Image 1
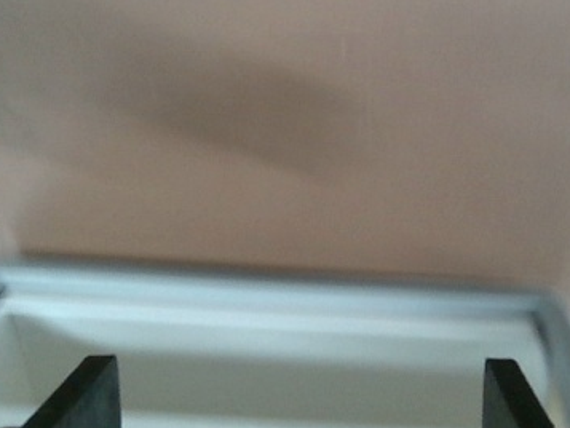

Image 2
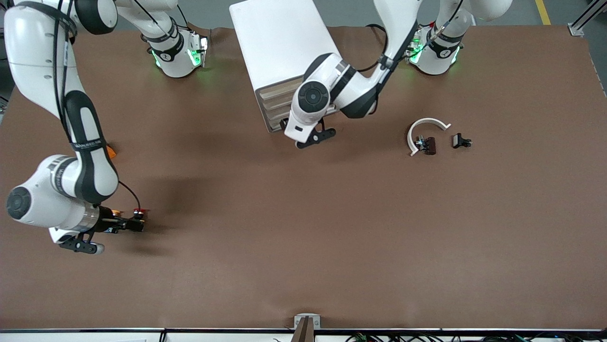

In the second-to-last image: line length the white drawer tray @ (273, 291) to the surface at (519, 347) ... 11.7 centimeters
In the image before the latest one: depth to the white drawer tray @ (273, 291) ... 29.3 centimeters
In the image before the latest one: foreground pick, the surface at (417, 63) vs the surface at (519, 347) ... The surface at (417, 63)
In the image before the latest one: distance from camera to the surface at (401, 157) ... 26.2 centimeters
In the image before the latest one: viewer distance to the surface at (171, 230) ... 29.9 centimeters
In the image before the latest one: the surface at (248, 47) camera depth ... 24.3 centimeters
